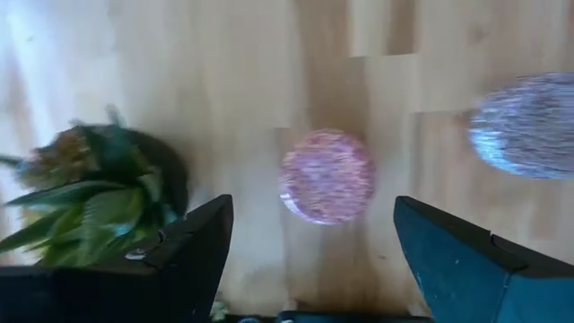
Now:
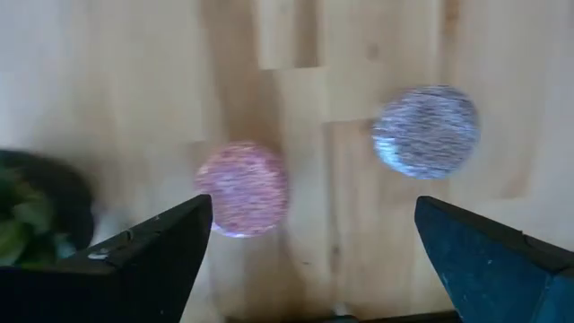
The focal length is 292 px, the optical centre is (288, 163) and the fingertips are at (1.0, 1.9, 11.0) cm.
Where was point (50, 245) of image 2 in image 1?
[160, 212]
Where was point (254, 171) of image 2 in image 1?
[342, 159]
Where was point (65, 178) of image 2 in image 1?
[168, 155]
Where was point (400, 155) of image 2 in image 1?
[505, 151]
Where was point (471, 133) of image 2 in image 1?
out of view
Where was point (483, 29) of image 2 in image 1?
out of view
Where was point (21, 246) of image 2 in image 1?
[139, 213]
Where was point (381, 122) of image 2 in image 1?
[484, 114]
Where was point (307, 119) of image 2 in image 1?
[396, 109]
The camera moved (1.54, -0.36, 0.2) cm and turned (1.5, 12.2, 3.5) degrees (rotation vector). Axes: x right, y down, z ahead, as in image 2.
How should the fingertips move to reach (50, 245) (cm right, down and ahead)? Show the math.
Same point in image 1: (160, 212)
Lens distortion: small, but there's too little parallax to triangulate reliably
Estimated depth ≈ 14.6 cm
Right of the camera ≈ -12.1 cm
Down from the camera ≈ 4.1 cm
From the fingertips = (right, down, depth) − fingertips = (-12.1, 4.1, 14.6) − (1.0, 1.9, 11.0) = (-13.1, 2.2, 3.6) cm
Between the fingers? no
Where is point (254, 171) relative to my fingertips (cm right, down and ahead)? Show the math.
Same point in image 1: (342, 159)
Lens distortion: small
With the camera's turn undone = (342, 159) rotated by (-1.5, -12.2, -3.5) degrees = (279, 165)
Parallax in x = 279 − 254 = 25 px
Pixels from centre = 279 − 288 = -9 px
Depth = (focal length × move right − pixels from centre × move ahead) / parallax = (292 × 1.54 − (-9) × 0.2) / 25 = (449.68 − (-1.8)) / 25 = 451.48 / 25 = 18.1 cm
Right of the camera = (x − centre x) × depth / focal length = (254 − 288) × 18.1 / 292 = -2.1 cm
Down from the camera = (y − centre y) × depth / focal length = (171 − 163) × 18.1 / 292 = 0.5 cm
From the fingertips = (right, down, depth) − fingertips = (-2.1, 0.5, 18.1) − (1.0, 1.9, 11.0) = (-3.1, -1.4, 7.1) cm
Between the fingers? no
